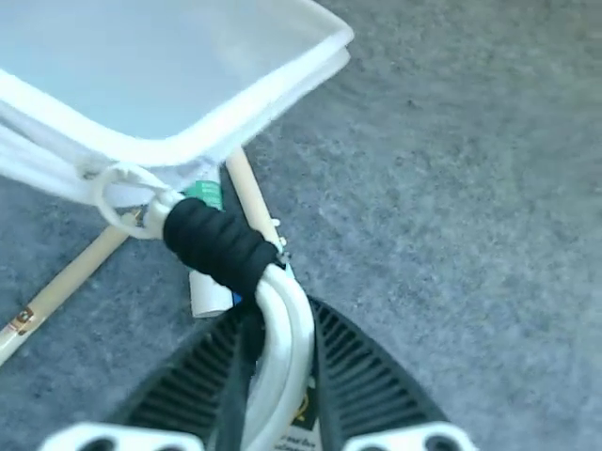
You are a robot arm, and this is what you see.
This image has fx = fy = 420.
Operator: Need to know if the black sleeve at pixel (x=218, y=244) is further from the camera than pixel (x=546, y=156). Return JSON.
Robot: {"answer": false}
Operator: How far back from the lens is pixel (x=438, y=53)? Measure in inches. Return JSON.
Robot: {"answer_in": 11.3}
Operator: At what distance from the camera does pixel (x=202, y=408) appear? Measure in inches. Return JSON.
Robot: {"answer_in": 3.3}
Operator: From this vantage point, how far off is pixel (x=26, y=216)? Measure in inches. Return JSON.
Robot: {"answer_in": 8.7}
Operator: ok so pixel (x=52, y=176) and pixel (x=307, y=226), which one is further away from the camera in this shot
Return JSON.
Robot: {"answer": "pixel (x=307, y=226)"}
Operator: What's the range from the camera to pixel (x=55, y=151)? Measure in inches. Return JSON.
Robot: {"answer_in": 4.8}
